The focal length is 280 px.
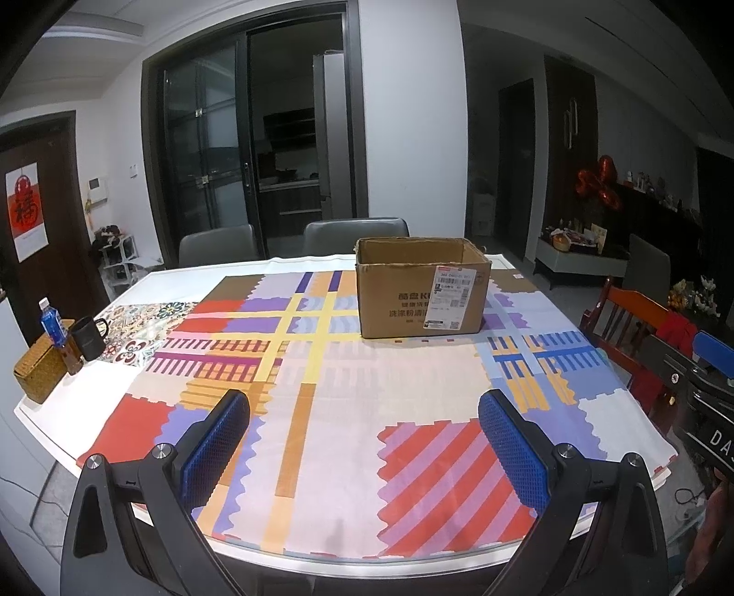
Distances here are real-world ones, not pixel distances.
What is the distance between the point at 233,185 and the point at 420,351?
1.76 meters

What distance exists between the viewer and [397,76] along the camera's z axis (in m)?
1.16

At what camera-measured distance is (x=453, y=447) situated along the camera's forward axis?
12.78 inches

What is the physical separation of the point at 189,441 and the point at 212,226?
208.7 centimetres

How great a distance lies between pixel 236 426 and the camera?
0.311 ft

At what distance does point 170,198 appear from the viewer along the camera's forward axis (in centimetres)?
163.0

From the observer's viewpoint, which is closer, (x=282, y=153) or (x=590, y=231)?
(x=590, y=231)

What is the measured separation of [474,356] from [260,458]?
385 millimetres

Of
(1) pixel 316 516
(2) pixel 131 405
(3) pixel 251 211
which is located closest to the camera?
(1) pixel 316 516

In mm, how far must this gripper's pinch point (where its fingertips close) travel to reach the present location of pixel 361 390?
306

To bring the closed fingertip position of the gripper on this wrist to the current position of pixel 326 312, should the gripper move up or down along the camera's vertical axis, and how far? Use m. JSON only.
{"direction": "up", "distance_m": 0.032}

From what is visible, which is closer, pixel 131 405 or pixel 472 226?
pixel 131 405

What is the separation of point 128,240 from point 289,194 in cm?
219.7

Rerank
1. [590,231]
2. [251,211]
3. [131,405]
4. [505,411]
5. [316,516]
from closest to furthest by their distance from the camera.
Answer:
[505,411], [316,516], [131,405], [251,211], [590,231]

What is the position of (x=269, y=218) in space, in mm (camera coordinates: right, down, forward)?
(-1270, -1252, 3497)

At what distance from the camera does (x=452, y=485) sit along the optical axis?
0.905ft

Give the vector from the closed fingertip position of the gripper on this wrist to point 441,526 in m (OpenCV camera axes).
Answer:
(0.084, 0.198, 0.103)

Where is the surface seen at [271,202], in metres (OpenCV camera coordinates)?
(-1.226, -1.445, 3.412)

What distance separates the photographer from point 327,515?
9.97 inches

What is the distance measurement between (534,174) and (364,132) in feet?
6.67

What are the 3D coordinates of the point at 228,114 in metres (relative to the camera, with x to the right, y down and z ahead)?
(-0.886, -1.288, 1.355)

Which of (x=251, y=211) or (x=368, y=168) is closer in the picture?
(x=368, y=168)

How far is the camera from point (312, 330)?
0.57 m

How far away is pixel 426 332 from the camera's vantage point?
526 mm

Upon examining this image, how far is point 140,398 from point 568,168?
3.21 m

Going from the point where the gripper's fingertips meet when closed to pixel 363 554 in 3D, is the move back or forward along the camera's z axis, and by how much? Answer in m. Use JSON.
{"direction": "forward", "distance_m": 0.080}

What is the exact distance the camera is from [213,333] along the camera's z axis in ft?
1.89
